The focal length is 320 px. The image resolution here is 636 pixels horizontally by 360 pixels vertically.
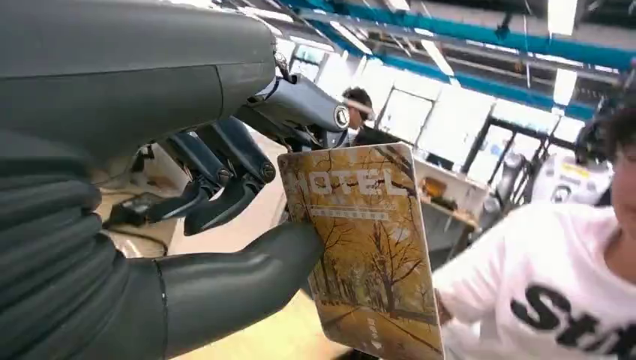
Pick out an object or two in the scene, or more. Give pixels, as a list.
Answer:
- yellow hotel card (367, 248)

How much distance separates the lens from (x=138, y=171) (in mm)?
800

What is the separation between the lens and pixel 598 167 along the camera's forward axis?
134.8 centimetres

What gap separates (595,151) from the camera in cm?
136.9

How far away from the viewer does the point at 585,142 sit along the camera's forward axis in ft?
4.633
